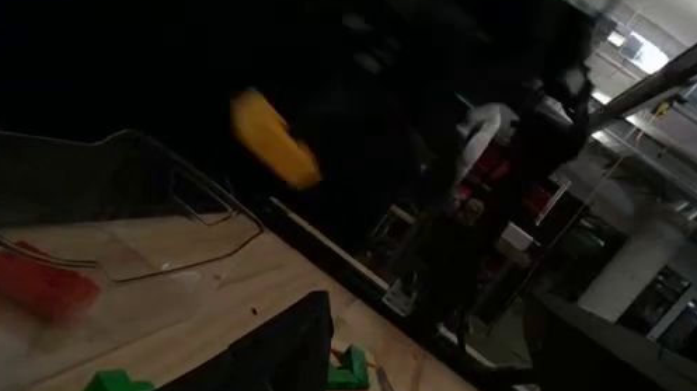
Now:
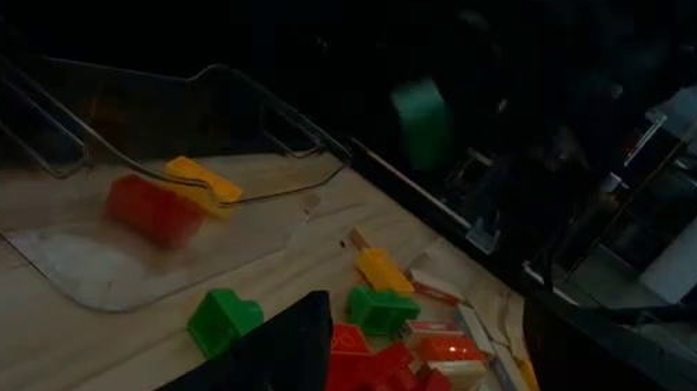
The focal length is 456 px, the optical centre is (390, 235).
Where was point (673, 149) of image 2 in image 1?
[578, 210]
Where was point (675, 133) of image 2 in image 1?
[578, 196]
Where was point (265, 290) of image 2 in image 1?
[166, 365]
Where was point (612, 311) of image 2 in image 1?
[520, 370]
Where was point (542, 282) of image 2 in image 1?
[456, 342]
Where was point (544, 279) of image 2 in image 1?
[458, 339]
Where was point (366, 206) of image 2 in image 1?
[283, 270]
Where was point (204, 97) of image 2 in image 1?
[111, 162]
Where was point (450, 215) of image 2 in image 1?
[369, 276]
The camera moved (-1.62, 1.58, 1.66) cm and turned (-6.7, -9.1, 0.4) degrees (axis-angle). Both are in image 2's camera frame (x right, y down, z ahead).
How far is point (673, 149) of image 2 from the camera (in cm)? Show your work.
Match in image 1: (578, 210)
Lens distortion: small
Corrected for the turn = (578, 210) rotated by (6.7, 9.1, -0.4) degrees = (673, 150)
Disparity in y = 150 − 149 = 1 px, too small to triangulate
Estimated depth ≈ 403.1 cm
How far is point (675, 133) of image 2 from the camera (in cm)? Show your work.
Match in image 1: (578, 196)
Lens distortion: small
Corrected for the turn = (578, 196) rotated by (6.7, 9.1, -0.4) degrees = (674, 134)
Disparity in x = 674 − 675 = -1 px, too small to triangulate
Estimated depth ≈ 401.1 cm
